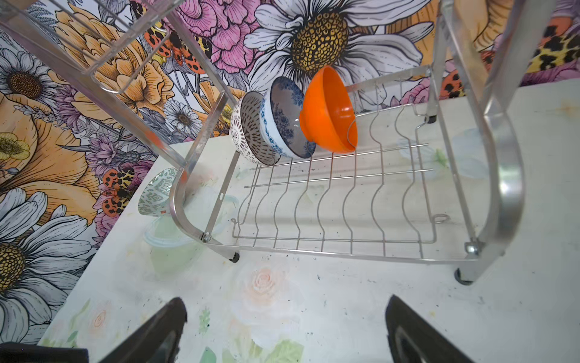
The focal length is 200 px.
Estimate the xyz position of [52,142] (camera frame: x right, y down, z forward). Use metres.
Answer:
(-0.596, -0.120, 0.521)

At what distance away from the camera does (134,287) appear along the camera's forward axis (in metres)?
0.423

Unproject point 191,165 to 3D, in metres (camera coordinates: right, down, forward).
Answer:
(-0.127, -0.033, 0.279)

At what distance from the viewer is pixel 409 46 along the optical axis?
0.310 meters

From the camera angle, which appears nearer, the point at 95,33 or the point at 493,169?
the point at 493,169

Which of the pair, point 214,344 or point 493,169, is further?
point 214,344

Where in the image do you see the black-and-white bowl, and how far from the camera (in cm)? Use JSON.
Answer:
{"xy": [248, 132], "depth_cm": 30.7}

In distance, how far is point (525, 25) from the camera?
97mm

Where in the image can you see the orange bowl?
(329, 109)

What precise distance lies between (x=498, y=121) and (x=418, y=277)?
0.171 metres

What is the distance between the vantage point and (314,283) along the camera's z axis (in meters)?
0.277

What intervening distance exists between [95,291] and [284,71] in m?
0.622

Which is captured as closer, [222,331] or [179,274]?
[222,331]

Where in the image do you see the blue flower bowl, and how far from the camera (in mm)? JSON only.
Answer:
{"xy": [285, 119], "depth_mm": 357}

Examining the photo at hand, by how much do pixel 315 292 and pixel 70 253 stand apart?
2.241 ft

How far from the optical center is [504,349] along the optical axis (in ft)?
0.597

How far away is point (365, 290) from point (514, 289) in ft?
0.455

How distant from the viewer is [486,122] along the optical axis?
0.436 feet

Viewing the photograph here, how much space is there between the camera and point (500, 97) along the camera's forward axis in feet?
0.410

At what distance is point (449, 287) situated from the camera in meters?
0.218
